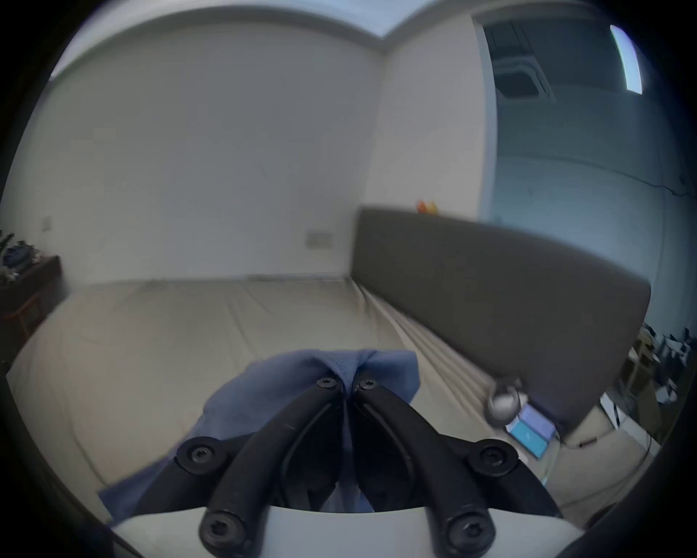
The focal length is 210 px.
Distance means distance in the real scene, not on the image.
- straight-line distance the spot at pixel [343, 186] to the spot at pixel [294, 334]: 37.8 in
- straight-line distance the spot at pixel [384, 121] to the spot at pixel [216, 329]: 56.4 in
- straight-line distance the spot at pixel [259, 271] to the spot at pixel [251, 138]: 30.8 in
